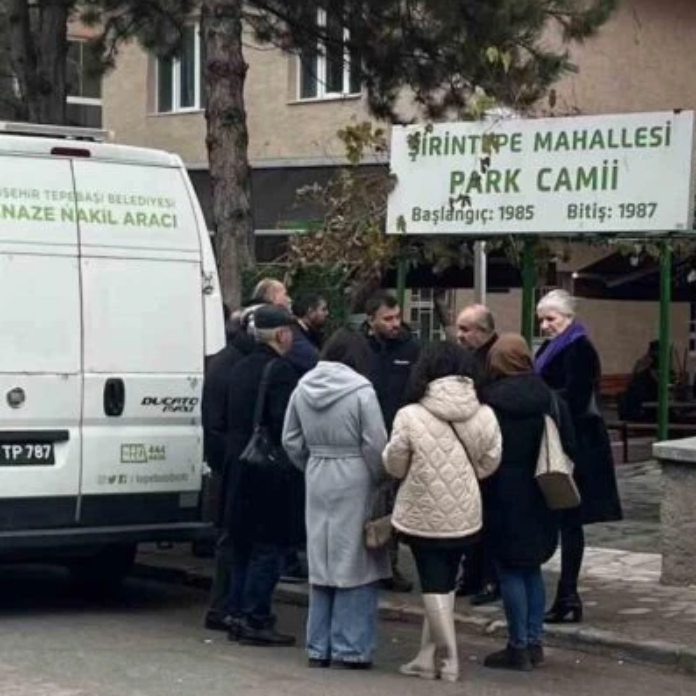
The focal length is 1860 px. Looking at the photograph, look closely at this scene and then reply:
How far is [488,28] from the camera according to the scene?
51.6ft

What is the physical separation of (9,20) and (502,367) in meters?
10.6

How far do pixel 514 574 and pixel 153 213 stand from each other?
10.5ft

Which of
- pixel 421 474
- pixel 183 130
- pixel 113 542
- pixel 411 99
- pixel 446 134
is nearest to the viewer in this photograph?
pixel 421 474

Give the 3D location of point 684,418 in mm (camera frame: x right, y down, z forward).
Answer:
(3428, 714, 18892)

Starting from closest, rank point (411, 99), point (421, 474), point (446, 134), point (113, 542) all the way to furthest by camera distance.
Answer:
point (421, 474) → point (113, 542) → point (446, 134) → point (411, 99)

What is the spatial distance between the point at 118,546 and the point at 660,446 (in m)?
3.31

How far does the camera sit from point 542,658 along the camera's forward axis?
30.5 feet

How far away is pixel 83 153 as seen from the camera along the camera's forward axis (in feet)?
34.6

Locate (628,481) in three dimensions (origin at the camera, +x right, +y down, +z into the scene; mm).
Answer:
(2555, 1213, 16910)

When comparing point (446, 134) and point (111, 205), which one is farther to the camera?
point (446, 134)

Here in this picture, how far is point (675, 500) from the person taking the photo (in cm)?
1123

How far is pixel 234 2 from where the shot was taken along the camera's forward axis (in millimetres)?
14646

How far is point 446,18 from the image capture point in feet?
52.0

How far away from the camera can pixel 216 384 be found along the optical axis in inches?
394

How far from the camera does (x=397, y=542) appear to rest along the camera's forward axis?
9130 mm

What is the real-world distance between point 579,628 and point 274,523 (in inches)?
69.1

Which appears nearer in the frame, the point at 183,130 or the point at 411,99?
the point at 411,99

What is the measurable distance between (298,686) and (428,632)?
2.30 feet

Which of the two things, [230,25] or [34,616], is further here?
[230,25]

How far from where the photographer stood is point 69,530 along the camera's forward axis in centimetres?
1029

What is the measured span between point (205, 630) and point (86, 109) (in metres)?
23.0

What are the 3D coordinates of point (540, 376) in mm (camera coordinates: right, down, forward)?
(1018, 148, 9796)
